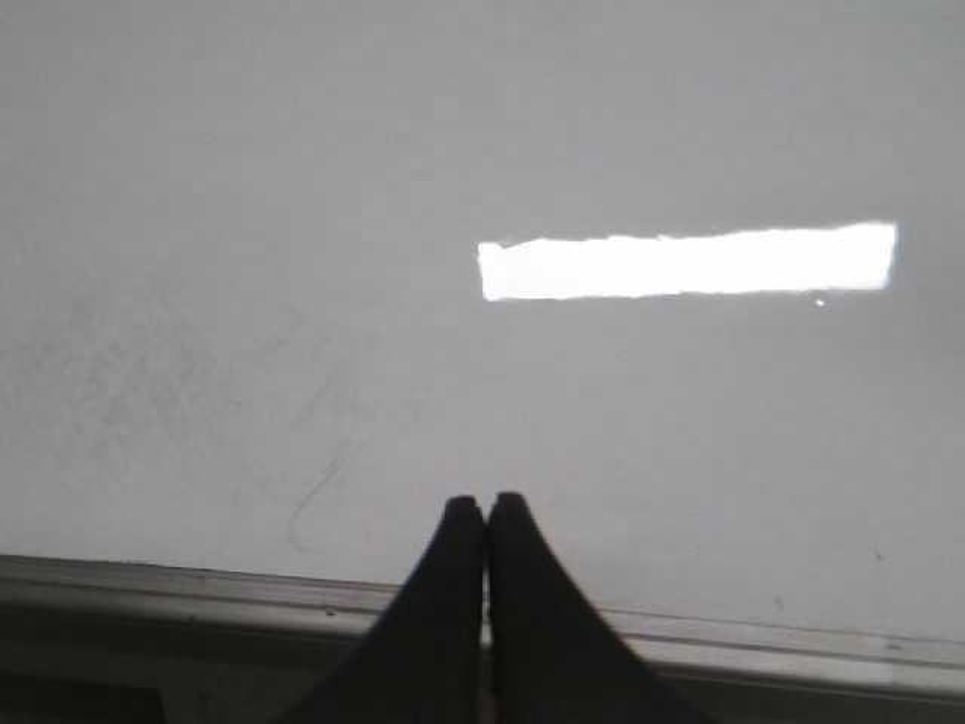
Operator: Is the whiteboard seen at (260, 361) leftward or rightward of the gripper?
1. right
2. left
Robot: 2
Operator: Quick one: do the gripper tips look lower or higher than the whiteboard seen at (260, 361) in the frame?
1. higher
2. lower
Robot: 2
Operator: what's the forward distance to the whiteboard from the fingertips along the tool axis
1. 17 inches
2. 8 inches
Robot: 2
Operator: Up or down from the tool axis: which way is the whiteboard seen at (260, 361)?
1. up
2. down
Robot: 2
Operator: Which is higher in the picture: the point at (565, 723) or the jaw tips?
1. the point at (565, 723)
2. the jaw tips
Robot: 2
